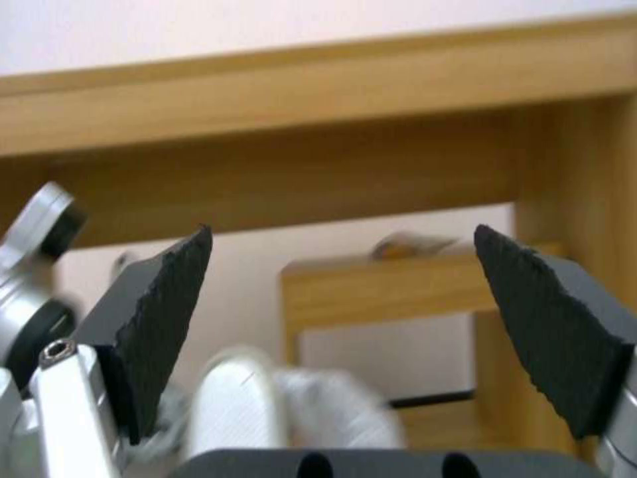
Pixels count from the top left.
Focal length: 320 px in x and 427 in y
- Depth check: which is nearer the camera, pixel 580,119 or pixel 451,145?
= pixel 580,119
- Determine whether pixel 399,192 is positioned at a distance of less than 2000 mm from the camera. Reply YES or NO.
= YES
- What's the z-distance of pixel 578,48 from the camera? Report lengths in mm.
= 542
- Which object lies further away from the lens, pixel 23,137 or pixel 547,188?
= pixel 547,188
- From the camera, how far is pixel 341,33? Report lengths in mm.
= 1151
